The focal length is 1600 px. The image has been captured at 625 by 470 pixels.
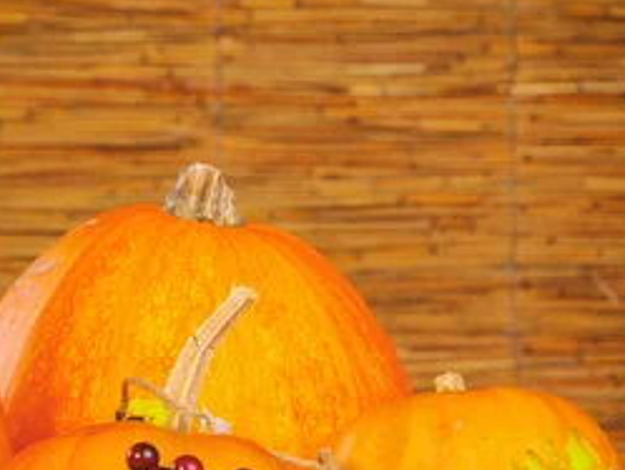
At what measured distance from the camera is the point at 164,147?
10.8ft

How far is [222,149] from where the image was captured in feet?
10.9

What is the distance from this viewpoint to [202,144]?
3317 mm

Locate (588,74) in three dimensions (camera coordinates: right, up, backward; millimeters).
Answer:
(585, 340, -3489)

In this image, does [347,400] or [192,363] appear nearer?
[192,363]

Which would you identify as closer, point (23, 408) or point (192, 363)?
point (192, 363)

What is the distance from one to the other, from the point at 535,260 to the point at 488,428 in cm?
239

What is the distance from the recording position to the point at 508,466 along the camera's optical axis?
3.44 ft

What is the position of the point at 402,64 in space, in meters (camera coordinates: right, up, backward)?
(0.19, 0.36, -3.41)

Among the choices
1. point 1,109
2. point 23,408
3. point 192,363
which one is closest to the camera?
point 192,363

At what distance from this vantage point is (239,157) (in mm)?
3329

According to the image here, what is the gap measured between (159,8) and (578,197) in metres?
0.97

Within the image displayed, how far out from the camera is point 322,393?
126 cm

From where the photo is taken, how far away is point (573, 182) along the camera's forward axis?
346 cm

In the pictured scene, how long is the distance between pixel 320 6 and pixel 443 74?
30cm

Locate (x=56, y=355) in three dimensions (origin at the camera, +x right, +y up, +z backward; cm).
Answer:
(-20, -9, -125)

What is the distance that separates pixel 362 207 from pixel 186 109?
16.5 inches

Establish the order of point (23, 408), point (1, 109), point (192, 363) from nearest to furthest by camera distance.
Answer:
1. point (192, 363)
2. point (23, 408)
3. point (1, 109)

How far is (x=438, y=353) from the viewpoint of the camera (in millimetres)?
3367

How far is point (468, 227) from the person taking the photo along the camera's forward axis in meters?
3.40

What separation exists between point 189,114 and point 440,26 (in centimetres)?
57

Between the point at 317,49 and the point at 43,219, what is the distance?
0.67 m

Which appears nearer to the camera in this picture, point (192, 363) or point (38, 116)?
point (192, 363)
